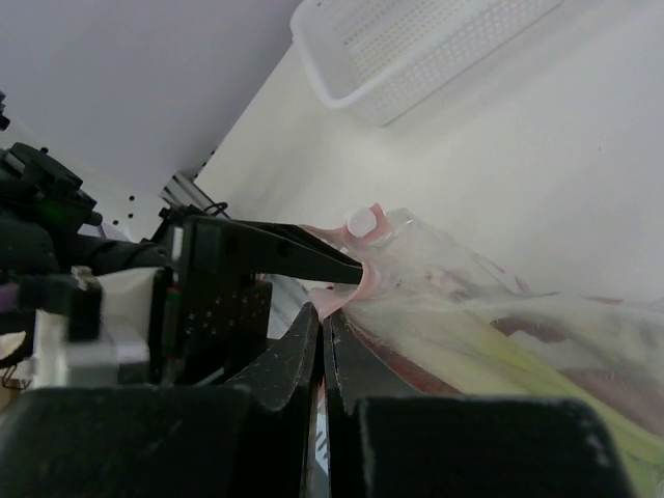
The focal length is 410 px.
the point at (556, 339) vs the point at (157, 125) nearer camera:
the point at (556, 339)
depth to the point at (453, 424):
32 mm
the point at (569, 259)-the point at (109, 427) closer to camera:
the point at (109, 427)
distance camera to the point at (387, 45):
631 mm
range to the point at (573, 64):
455 mm
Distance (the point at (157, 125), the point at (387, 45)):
466 mm
